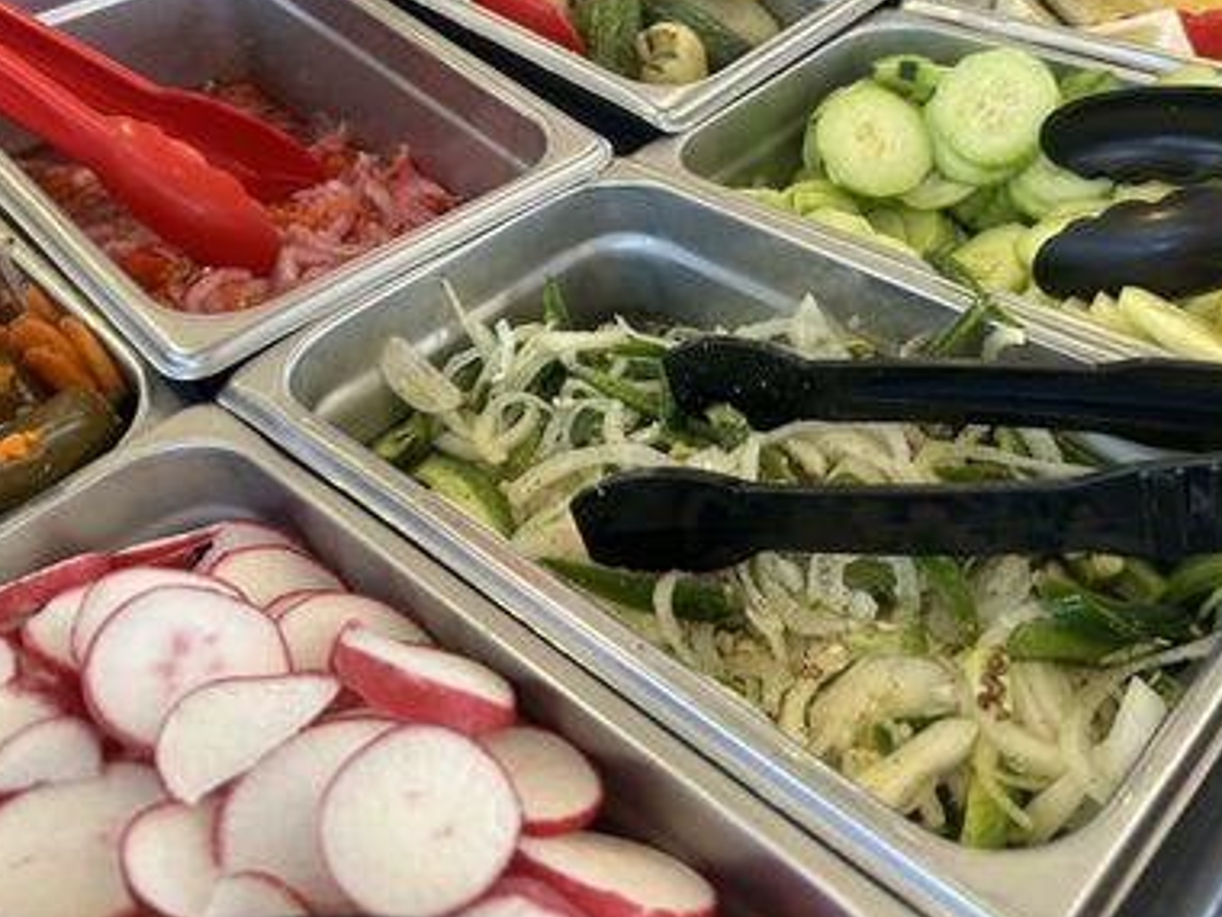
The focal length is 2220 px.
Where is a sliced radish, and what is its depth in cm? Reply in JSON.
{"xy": [172, 654], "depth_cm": 38.9}
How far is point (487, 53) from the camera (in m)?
0.557
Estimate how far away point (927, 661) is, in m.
0.417
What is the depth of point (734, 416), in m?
0.450
